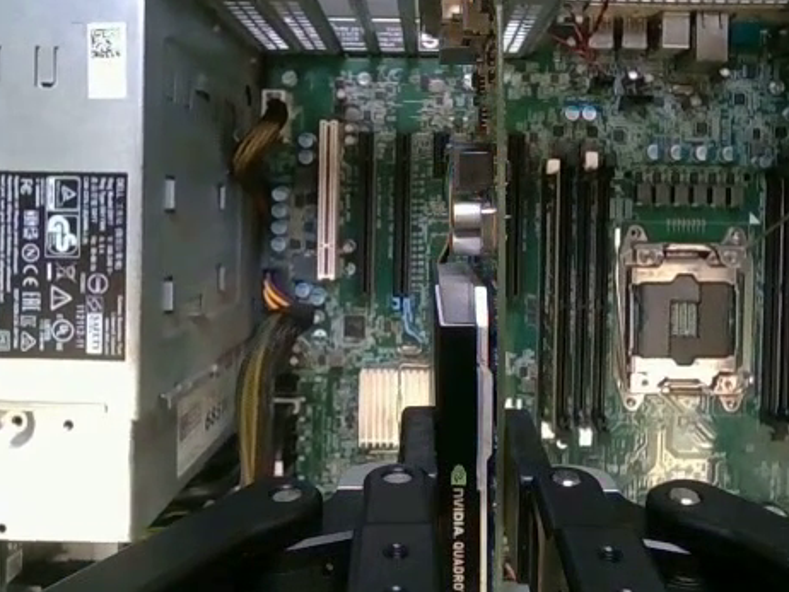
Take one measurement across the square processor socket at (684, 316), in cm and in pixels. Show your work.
Real span ≈ 8.2 cm
Edge pixels: (683, 392), (686, 244)
Span in the image = √((686 - 683)² + (392 - 244)²) = 148 px
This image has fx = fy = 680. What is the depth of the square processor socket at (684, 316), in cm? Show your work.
Distance = focal length · real span / span in the image = 680 · 8.2 / 148 = 37.7 cm
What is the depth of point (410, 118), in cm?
37.1
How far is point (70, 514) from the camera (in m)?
0.234
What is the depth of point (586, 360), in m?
0.371
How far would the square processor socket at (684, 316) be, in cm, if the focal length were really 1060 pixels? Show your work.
Distance = focal length · real span / span in the image = 1060 · 8.2 / 148 = 58.7 cm
